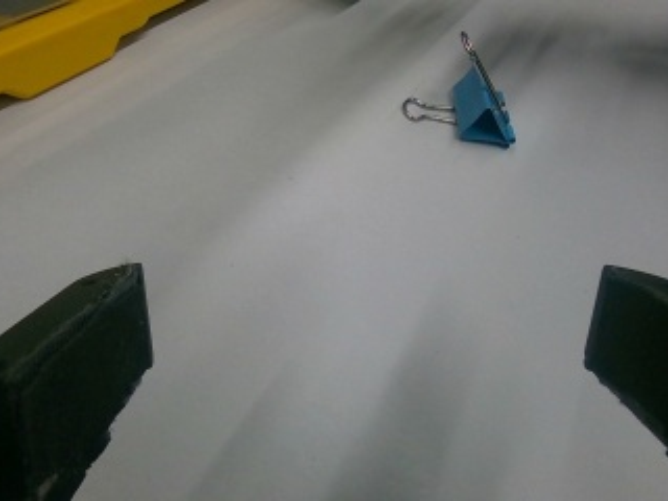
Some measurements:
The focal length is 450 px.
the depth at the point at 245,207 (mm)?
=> 180 mm, roughly.
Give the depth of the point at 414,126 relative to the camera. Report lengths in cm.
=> About 22.9 cm from the camera.
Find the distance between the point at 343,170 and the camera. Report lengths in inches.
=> About 7.9 in.
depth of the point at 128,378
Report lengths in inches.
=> 3.2 in.
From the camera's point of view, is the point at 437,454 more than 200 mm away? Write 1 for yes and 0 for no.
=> 0
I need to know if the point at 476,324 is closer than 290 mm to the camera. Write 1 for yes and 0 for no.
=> 1
